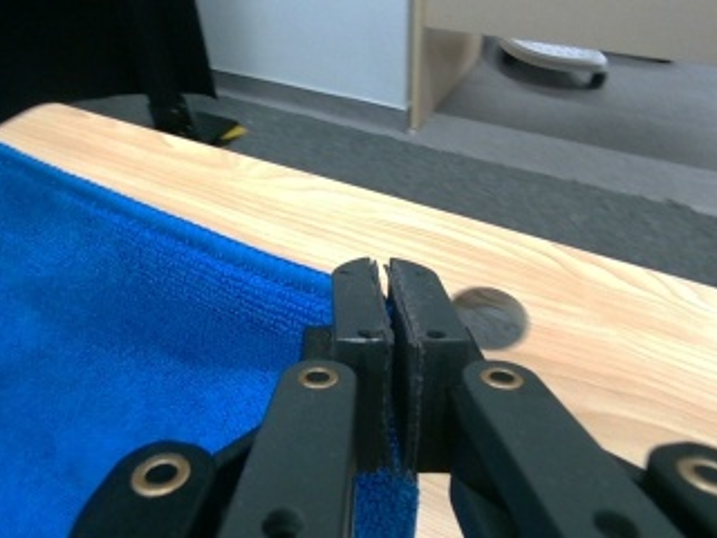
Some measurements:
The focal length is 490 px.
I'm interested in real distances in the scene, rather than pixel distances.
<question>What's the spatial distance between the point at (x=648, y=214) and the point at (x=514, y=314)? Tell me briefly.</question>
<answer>Roughly 1.12m in a straight line.</answer>
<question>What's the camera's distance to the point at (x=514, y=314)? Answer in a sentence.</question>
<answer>It's about 0.31m away.</answer>
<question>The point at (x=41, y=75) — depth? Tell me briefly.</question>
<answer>Roughly 1.32m from the viewpoint.</answer>
